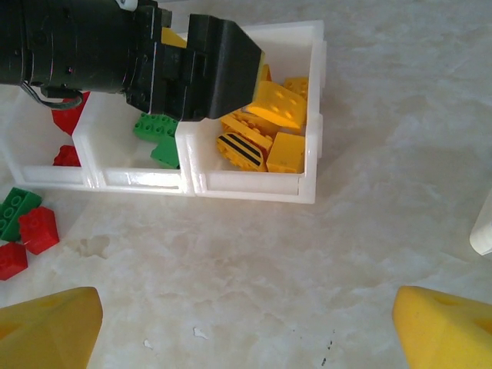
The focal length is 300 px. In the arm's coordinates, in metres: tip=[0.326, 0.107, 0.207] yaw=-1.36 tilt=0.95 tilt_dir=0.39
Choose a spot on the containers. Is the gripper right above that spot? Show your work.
Containers: pixel (254, 184)
Where the gripper would land: (301, 327)
Offset right in the image ≈ -0.030 m
Offset up in the image ≈ 0.123 m
Image right, in the arm's axes = (cos(yaw), sin(yaw)) = (cos(-1.36), sin(-1.36)) = (0.209, -0.978)
Image up, in the arm's axes = (-sin(yaw), cos(yaw)) = (0.978, 0.209)
Move = offset right × image right + offset up × image up = -0.030 × (0.209, -0.978) + 0.123 × (0.978, 0.209) = (0.114, 0.055) m
New position = tip + move = (0.326, 0.107) + (0.114, 0.055) = (0.440, 0.162) m
Distance to move = √(0.114² + 0.055²) = 0.127 m
Lined up (within 0.02 m)? 0.127 ≥ 0.02, so no
